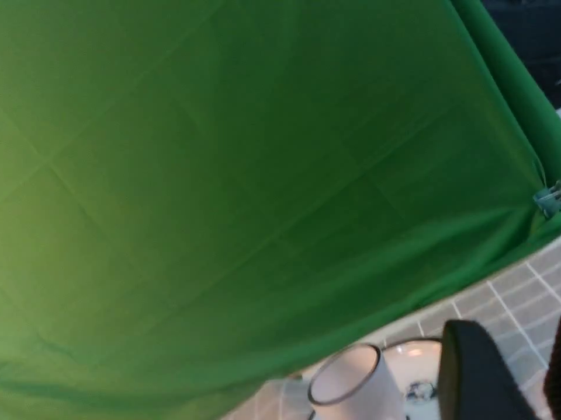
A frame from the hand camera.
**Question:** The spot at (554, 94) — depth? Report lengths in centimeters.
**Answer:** 108.4 cm, roughly.

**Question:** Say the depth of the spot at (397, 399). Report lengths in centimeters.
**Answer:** 46.2 cm, roughly.

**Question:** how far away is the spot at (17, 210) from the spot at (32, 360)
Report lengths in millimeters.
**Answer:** 224 mm or so.

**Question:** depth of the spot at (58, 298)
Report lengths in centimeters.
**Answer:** 74.5 cm from the camera.

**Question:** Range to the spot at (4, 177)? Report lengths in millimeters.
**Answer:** Roughly 700 mm from the viewpoint.

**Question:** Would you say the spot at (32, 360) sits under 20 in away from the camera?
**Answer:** No

